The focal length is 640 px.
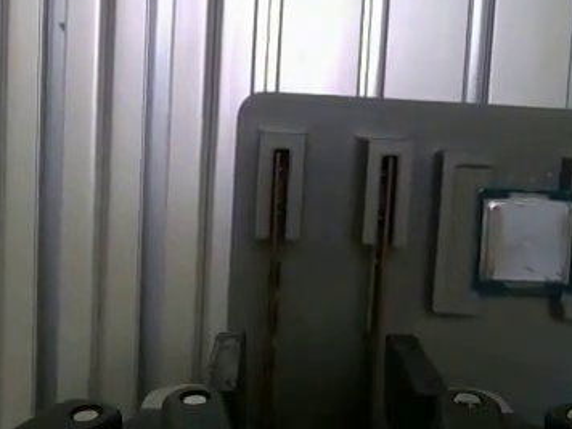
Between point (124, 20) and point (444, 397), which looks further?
point (124, 20)

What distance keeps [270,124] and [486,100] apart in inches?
3.18

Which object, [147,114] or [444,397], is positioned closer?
[444,397]

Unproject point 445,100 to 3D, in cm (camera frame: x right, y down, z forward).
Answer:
(5.9, -4.2, 23.3)

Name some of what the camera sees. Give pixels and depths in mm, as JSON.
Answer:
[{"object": "ram", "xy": [273, 270], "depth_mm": 228}]

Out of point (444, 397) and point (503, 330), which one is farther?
point (503, 330)

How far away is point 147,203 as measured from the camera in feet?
0.785

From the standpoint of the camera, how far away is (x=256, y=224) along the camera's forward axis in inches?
8.93

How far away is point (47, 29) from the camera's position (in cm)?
23.0

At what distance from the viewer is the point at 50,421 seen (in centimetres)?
10.3

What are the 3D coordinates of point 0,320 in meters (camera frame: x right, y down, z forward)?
(-0.110, 0.041, 0.244)

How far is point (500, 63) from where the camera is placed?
233mm

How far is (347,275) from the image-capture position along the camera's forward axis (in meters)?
0.233

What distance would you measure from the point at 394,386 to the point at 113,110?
0.484 feet

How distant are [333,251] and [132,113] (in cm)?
9.0

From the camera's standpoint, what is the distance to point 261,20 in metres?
0.230

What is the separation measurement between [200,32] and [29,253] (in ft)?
0.345

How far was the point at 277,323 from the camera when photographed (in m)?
0.234
